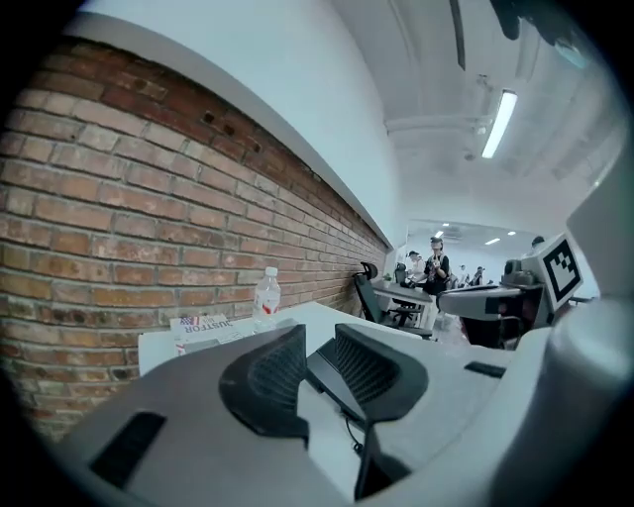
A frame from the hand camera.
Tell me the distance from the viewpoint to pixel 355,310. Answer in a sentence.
I'd estimate 165.0cm.
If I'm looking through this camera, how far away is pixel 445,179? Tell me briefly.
235.1cm.
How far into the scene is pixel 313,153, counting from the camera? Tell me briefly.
Approximately 54.0cm.
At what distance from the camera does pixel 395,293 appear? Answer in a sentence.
It's about 167.0cm away.
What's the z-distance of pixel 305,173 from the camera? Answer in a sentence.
Pixel 305,173 sits about 69.3cm away.
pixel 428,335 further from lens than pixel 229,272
Yep.
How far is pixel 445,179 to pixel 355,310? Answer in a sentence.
It's about 315.3cm.
